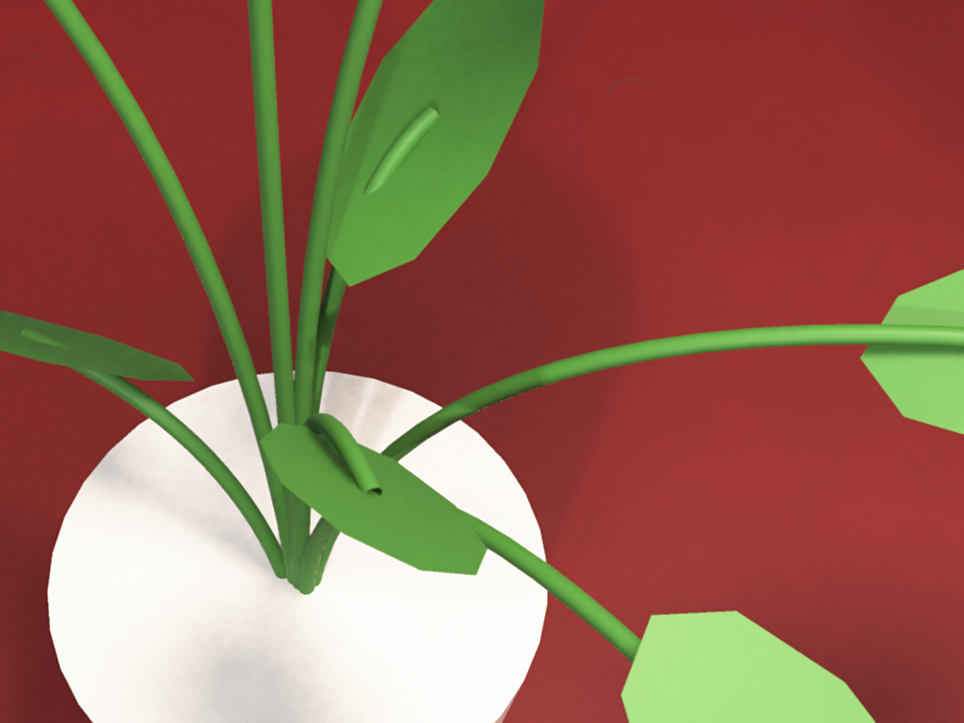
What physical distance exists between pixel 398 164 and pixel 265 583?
0.133 meters

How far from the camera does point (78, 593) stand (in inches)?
21.75

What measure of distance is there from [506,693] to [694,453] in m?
0.176

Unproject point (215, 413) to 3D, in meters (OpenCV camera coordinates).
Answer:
(-0.065, 0.013, 0.580)

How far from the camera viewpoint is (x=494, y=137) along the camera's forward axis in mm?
456

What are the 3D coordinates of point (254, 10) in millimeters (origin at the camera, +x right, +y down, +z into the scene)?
(-38, -58, 394)

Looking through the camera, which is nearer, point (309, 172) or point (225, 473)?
point (225, 473)

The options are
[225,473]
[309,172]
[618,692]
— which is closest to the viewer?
[225,473]

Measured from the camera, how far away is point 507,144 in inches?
30.04

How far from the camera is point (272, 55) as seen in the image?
404mm

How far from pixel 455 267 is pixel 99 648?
0.746ft

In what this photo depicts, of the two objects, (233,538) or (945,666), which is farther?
(945,666)

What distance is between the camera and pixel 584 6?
2.613 feet

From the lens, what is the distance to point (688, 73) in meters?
0.781

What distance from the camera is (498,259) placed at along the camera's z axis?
29.05 inches

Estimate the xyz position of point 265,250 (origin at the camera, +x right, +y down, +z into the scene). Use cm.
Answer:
(-4.1, -2.1, 44.8)

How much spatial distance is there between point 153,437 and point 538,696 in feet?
0.475

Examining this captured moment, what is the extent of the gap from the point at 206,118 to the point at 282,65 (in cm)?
3.3

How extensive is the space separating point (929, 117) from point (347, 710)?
0.335 m

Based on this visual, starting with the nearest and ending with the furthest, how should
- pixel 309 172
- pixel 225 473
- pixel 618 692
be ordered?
1. pixel 225 473
2. pixel 618 692
3. pixel 309 172

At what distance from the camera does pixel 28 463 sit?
69.3cm

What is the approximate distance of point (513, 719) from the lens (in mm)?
652

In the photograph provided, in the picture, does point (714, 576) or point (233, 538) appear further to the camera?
point (714, 576)
